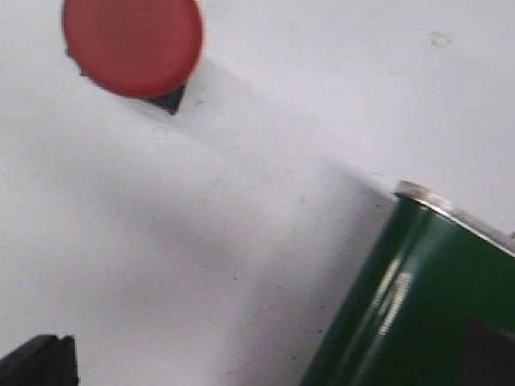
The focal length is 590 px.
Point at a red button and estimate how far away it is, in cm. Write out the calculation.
Location: (132, 25)
Endpoints: (64, 34), (202, 34)
Apparent span = 202 - 64 = 138 px
Actual span: about 3.7 cm
Depth = focal length * actual span / apparent span = 590 * 3.7 / 138 = 15.8 cm
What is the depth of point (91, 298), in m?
0.24
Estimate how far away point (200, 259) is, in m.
0.25
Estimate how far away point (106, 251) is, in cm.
24.4
